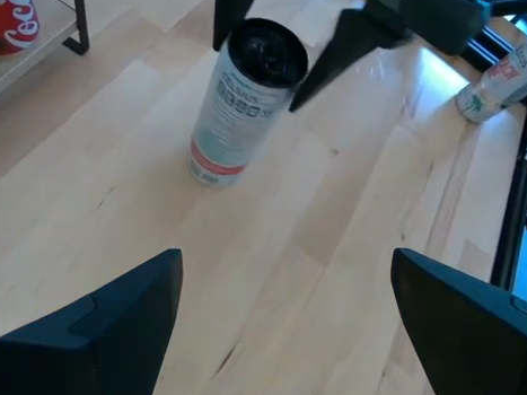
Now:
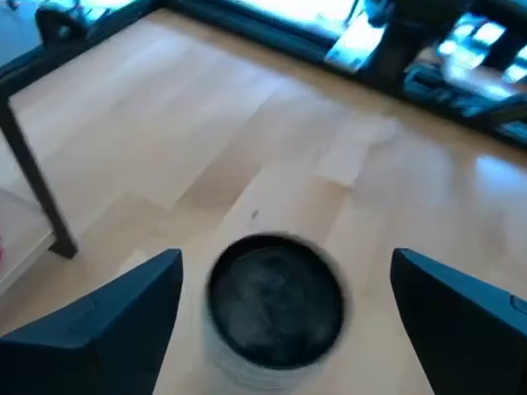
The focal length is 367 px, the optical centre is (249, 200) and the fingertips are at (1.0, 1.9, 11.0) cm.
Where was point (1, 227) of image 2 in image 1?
[39, 4]
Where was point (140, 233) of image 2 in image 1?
[139, 47]
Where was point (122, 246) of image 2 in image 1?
[124, 54]
